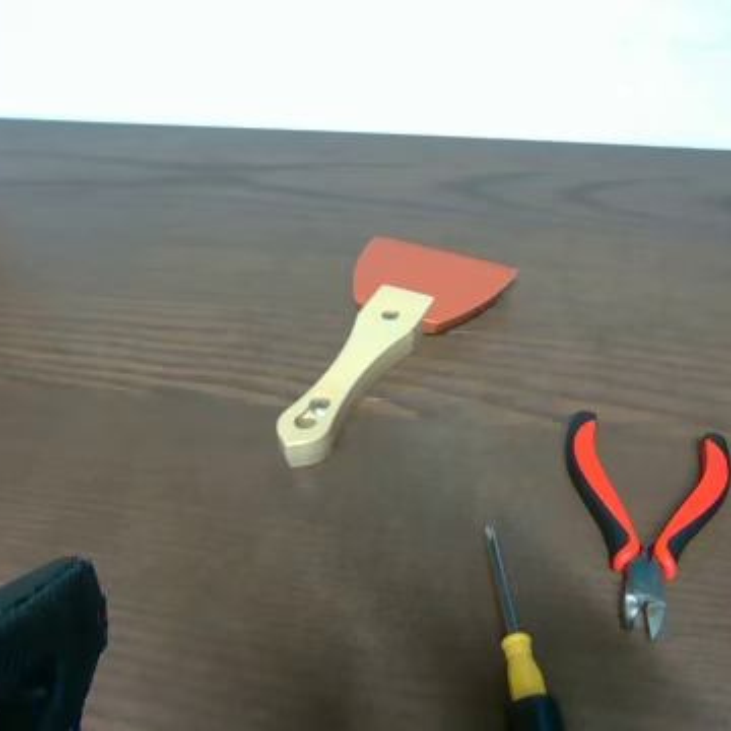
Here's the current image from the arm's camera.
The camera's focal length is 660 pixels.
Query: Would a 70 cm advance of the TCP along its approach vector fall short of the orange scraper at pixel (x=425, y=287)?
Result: No.
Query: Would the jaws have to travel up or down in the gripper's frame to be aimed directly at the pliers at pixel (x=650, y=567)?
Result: Down.
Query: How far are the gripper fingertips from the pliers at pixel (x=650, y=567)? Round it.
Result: 19 cm.
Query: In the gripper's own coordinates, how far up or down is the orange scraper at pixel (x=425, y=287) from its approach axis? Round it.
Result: Down 6 cm.
